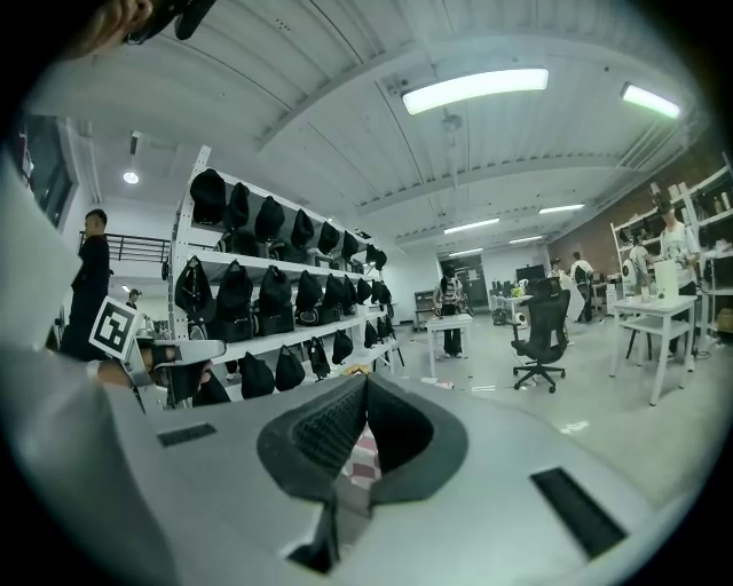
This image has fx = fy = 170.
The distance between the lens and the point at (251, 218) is 3.0 feet.
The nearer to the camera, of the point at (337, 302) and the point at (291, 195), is the point at (337, 302).
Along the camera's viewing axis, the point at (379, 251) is 6.8 feet out.
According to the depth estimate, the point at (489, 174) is 6.2 feet from the camera.
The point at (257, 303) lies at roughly 3.1 feet from the camera.
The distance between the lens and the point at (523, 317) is 10.6 feet.
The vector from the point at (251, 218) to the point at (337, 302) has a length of 2.7 feet.
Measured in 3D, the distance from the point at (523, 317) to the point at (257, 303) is 16.4 feet.
